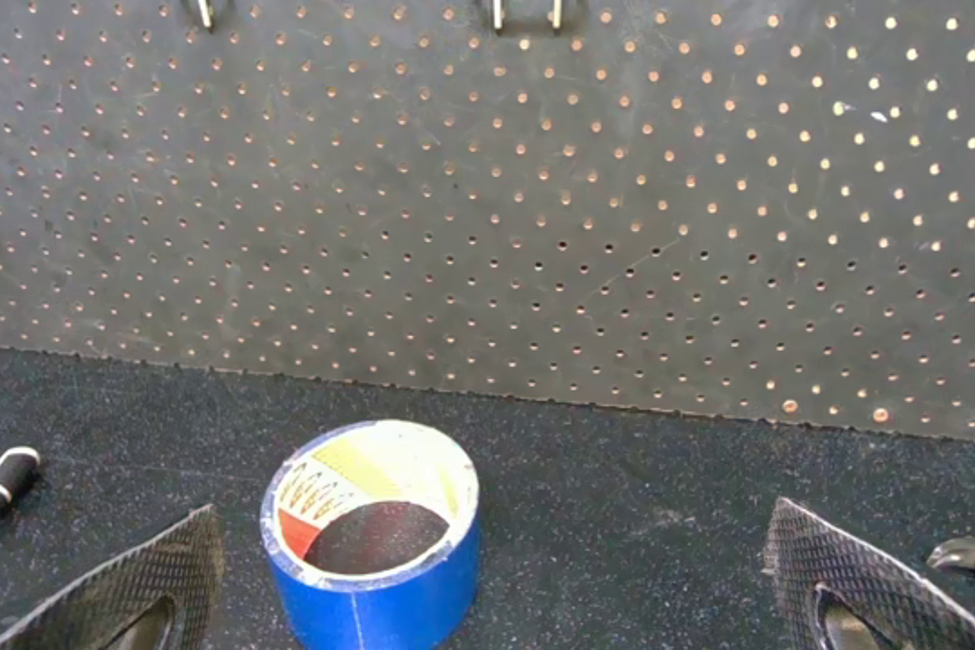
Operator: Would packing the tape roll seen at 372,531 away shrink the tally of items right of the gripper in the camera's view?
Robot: No
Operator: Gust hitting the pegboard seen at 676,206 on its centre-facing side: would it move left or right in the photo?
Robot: Right
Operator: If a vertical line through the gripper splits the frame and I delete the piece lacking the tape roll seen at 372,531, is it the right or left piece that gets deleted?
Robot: Right
